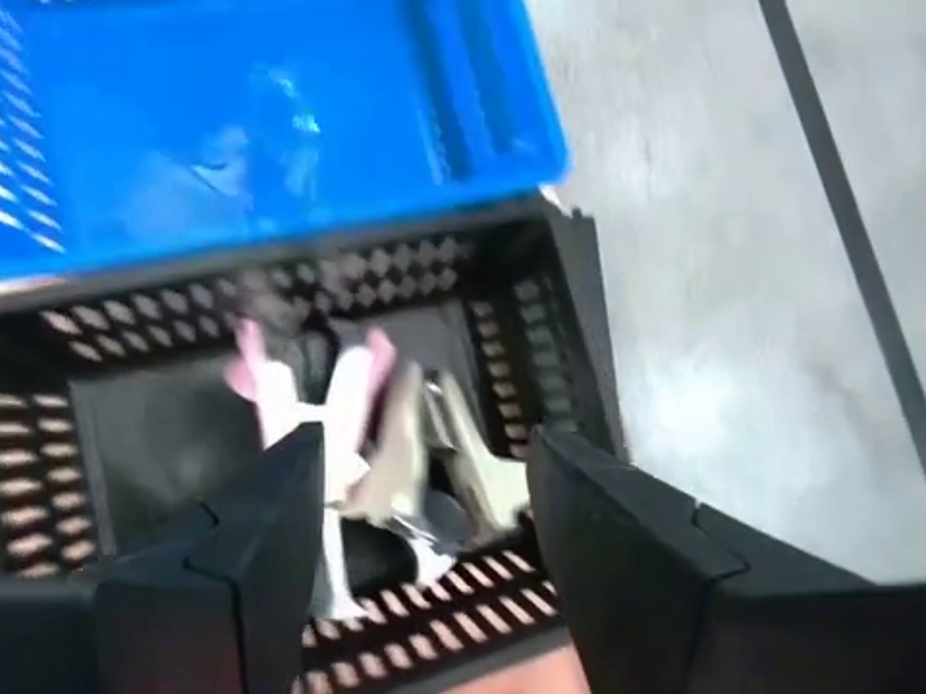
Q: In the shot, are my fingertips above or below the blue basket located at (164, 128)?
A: below
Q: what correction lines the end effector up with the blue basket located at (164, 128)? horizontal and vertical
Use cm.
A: left: 7.8; up: 5.1
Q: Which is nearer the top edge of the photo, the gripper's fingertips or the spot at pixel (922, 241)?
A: the spot at pixel (922, 241)
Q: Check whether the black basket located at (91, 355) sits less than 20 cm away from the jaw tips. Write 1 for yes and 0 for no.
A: 1
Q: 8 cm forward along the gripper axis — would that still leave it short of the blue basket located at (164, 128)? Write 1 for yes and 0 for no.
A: 1
